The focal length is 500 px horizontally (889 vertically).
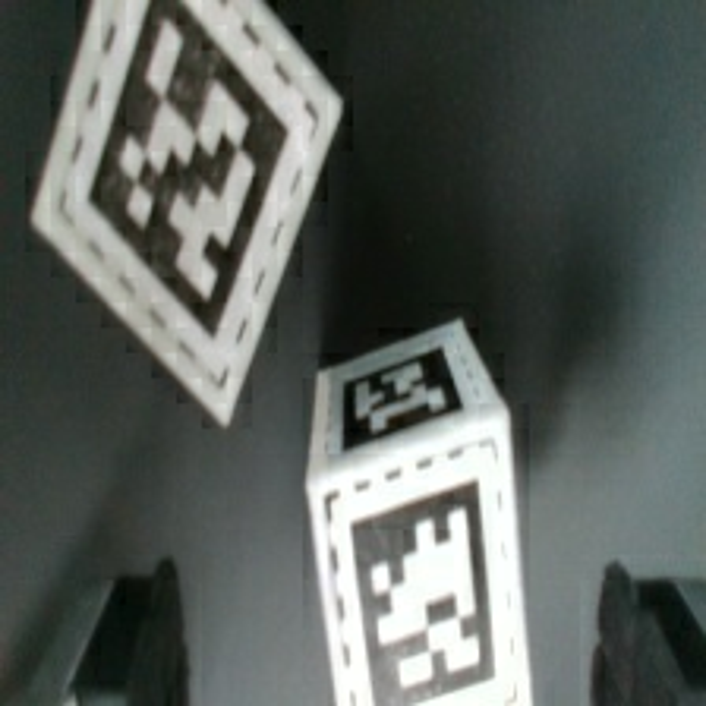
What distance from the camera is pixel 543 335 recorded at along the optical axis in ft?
0.341

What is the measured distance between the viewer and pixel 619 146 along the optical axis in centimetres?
9.8

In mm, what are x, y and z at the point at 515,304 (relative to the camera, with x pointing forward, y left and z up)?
(103, -32, 5)

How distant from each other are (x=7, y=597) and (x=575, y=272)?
129mm

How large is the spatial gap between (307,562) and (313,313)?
3.2 cm

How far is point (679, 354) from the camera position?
0.345 feet

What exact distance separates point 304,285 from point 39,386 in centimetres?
5.6

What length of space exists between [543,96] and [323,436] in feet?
0.185

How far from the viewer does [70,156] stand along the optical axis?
67 mm

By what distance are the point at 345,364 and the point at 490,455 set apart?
0.037m

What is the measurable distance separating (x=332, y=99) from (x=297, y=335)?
0.041 m

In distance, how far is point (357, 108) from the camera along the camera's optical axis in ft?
0.316

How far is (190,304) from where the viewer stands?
71 millimetres

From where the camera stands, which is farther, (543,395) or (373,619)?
(543,395)

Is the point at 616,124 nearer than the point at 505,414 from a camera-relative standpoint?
No

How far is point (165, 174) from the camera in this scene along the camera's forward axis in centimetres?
6.8

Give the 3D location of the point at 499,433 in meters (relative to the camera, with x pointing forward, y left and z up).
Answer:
(0.075, -0.021, -0.007)

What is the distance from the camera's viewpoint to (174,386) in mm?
104

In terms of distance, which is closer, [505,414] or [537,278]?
[505,414]

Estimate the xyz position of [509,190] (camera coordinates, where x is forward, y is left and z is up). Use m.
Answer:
(0.099, -0.030, 0.018)

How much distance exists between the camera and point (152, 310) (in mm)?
71
